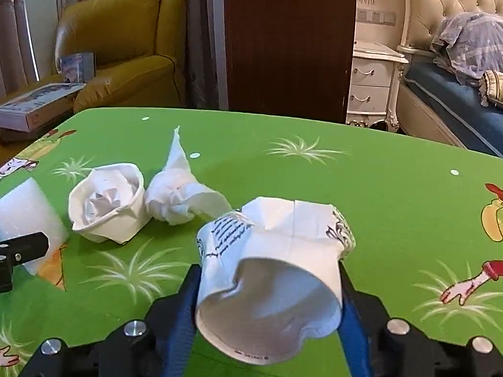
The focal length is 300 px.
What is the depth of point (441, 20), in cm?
123.0
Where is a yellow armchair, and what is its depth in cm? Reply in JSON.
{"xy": [132, 30], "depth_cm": 116.2}
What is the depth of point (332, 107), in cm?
63.1
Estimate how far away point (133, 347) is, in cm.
6.4
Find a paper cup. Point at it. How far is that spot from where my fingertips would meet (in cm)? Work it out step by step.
Where the fingertips would meet: at (270, 280), depth ≈ 12.9 cm
Paper cup: at (269, 290), depth ≈ 9.0 cm
Forward = object depth - fingertip depth = 9.0 - 12.9 = -3.9 cm
Right of the fingertips ≈ -0.1 cm
Down from the fingertips ≈ -0.7 cm
Straight-line distance = √(forward² + right² + down²) = √((-3.9)² + (-0.1)² + (-0.7)²) = 4.0 cm
